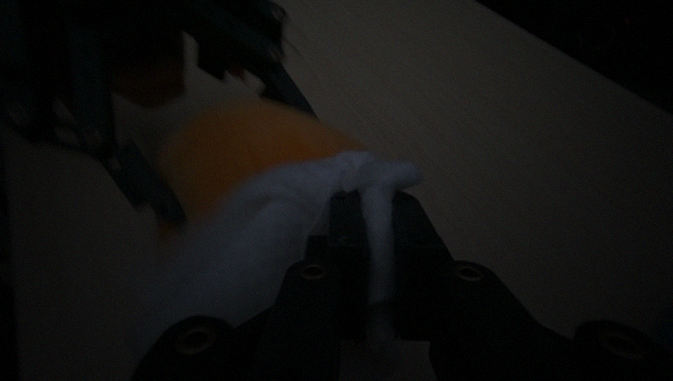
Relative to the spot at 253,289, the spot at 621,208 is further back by 19 centimeters.
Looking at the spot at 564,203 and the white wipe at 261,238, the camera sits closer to the white wipe at 261,238.
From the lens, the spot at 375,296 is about 8 centimeters away.
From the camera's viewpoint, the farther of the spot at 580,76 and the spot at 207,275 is the spot at 580,76.
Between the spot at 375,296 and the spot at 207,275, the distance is 4 centimeters.
